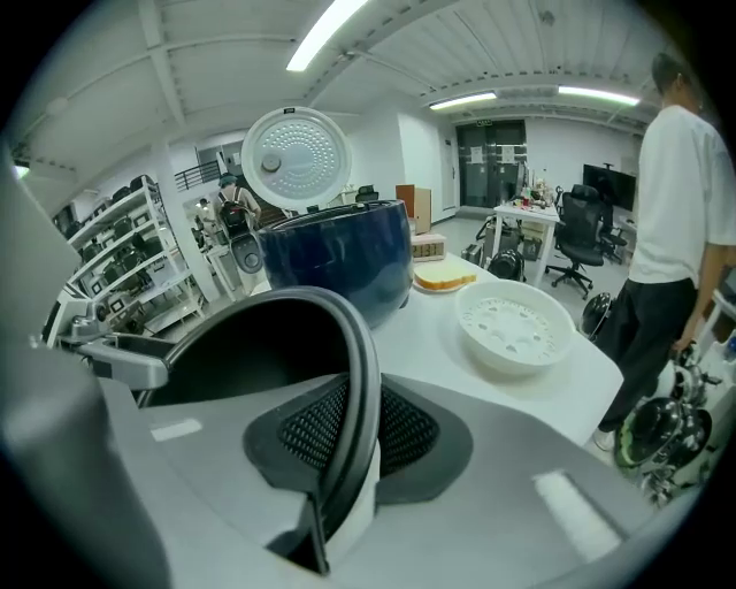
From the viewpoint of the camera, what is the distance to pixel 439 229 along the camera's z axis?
3.500 meters

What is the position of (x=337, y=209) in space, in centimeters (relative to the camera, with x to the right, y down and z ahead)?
(-6.6, -19.1, 39.6)

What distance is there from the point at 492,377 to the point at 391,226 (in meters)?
0.258

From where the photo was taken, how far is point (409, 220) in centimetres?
302.1

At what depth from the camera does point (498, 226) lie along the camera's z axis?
1396 mm

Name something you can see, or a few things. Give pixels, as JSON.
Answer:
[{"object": "white shirt", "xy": [677, 207]}]

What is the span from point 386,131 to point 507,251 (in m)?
3.029

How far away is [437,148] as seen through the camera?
3.149 m

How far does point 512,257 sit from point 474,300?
148.3 centimetres

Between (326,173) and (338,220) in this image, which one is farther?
(326,173)

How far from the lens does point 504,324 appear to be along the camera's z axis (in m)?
0.264

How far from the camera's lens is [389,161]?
114.48 inches

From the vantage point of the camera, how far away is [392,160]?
9.338ft

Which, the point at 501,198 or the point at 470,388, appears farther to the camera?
the point at 501,198

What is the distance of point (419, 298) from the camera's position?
14.99 inches

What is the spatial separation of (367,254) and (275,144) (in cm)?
37.3

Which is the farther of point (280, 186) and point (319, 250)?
point (280, 186)

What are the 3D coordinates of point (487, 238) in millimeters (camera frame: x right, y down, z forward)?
(1303, -540, 1602)
